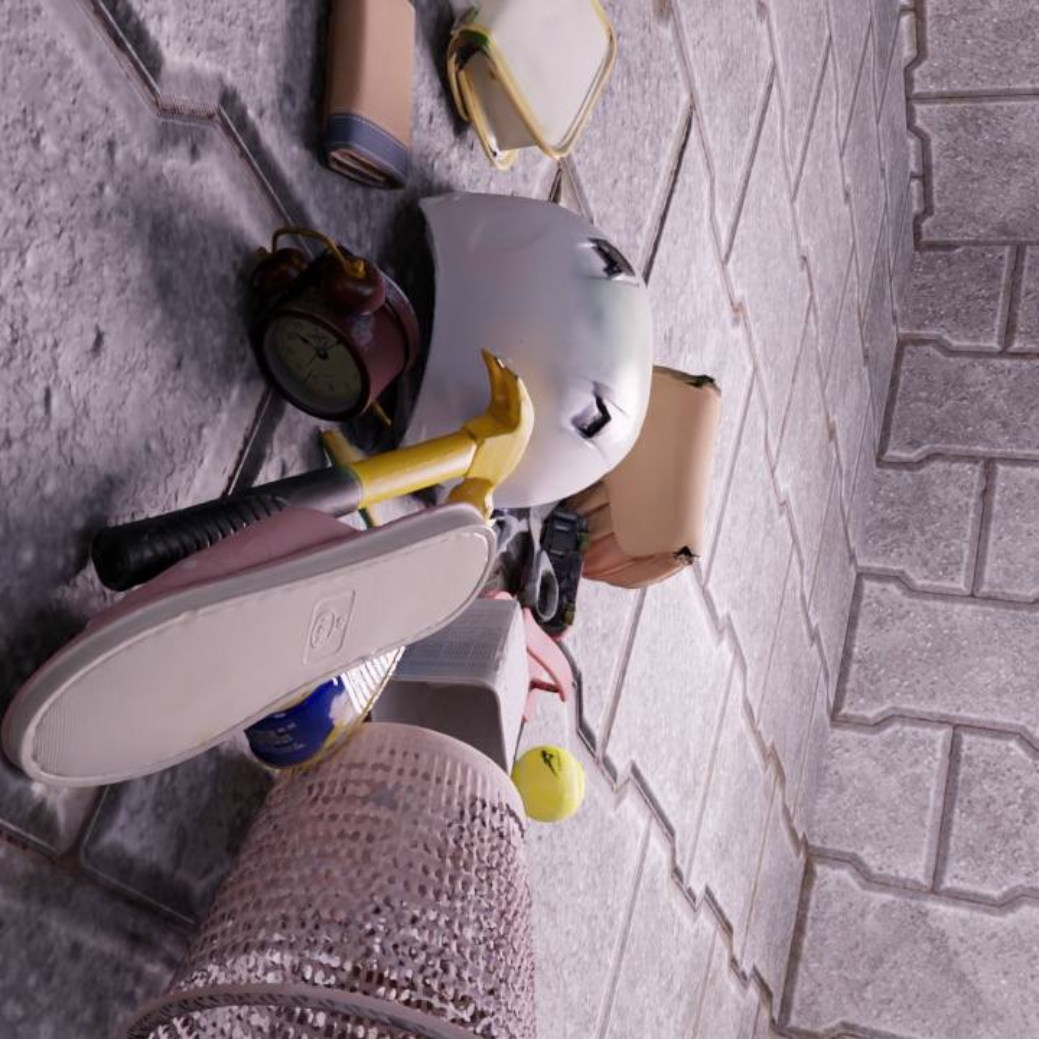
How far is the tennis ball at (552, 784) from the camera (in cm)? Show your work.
Opposite edges: (548, 745), (548, 823)
Real size across the line of sight ≈ 6.8 cm
Size in the image = 823 - 745 = 78 px
Focal length ≈ 1320 px
Depth = focal length × real size / size in the image = 1320 × 6.8 / 78 = 115.1 cm
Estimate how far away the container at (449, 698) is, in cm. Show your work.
Opposite edges: (511, 599), (455, 739)
Real size across the line of sight ≈ 10.4 cm
Size in the image = √((511 - 455)² + (739 - 599)²) = 151 px
Depth = focal length × real size / size in the image = 1320 × 10.4 / 151 = 90.9 cm
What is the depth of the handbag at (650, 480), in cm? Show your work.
Opposite edges: (656, 366), (627, 589)
Real size across the line of sight ≈ 20.0 cm
Size in the image = √((656 - 627)² + (589 - 366)²) = 225 px
Depth = focal length × real size / size in the image = 1320 × 20.0 / 225 = 117.3 cm
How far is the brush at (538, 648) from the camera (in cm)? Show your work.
Opposite edges: (489, 592), (527, 722)
Real size across the line of sight ≈ 10.6 cm
Size in the image = √((527 - 489)² + (722 - 592)²) = 135 px
Depth = focal length × real size / size in the image = 1320 × 10.6 / 135 = 103.6 cm
